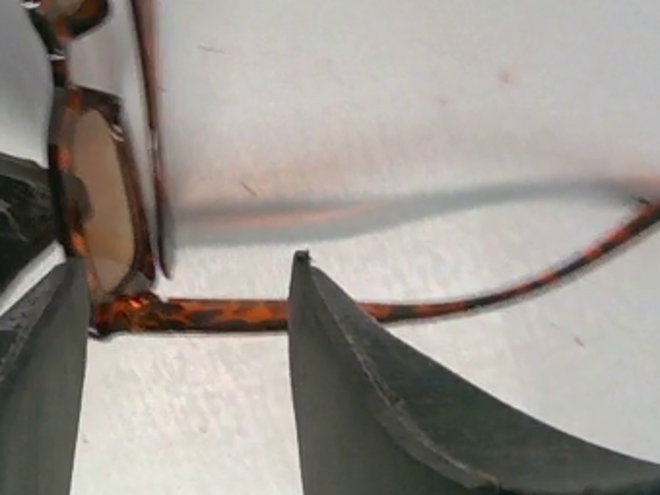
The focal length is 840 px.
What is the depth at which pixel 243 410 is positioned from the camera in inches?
10.72

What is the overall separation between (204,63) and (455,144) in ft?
0.233

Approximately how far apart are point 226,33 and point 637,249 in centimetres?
12.1

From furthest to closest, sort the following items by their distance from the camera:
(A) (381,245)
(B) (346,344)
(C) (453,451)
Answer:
(A) (381,245)
(B) (346,344)
(C) (453,451)

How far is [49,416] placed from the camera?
105mm

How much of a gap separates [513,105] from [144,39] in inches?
3.96

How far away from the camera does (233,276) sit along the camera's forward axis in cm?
25.4

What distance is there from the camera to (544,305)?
0.790 feet

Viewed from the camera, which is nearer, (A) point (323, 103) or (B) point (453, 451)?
(B) point (453, 451)

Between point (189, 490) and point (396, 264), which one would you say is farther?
point (189, 490)

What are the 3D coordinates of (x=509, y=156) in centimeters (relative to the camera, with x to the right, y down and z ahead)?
(4.5, -2.4, 22.6)

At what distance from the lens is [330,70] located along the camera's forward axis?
223mm

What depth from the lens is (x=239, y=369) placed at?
0.874 ft

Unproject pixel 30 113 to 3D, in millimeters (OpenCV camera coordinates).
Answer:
(-91, -41, 243)

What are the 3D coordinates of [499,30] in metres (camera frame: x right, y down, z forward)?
(0.041, -0.054, 0.213)

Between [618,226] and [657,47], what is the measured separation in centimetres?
4.6

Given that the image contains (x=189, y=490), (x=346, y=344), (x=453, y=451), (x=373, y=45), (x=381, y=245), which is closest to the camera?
(x=453, y=451)

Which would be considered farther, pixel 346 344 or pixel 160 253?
pixel 160 253

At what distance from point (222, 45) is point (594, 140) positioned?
0.099 m

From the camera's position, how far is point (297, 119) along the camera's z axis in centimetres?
23.0

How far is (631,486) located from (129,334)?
232mm

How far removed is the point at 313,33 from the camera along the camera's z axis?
0.220m

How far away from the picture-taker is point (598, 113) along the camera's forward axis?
21.8 centimetres
